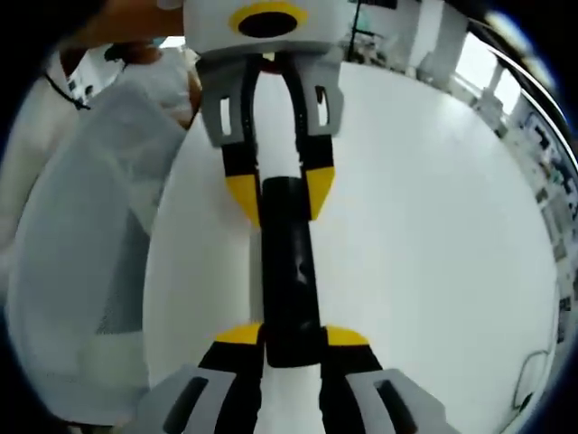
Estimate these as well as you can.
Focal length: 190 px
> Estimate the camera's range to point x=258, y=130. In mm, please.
261 millimeters.
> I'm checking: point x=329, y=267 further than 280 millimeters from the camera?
No.
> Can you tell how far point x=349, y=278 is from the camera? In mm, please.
167 millimeters.
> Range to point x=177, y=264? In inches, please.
6.6 inches.
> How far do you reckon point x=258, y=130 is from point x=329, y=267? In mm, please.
223 millimeters.
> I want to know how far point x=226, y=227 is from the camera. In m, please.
0.188 meters.
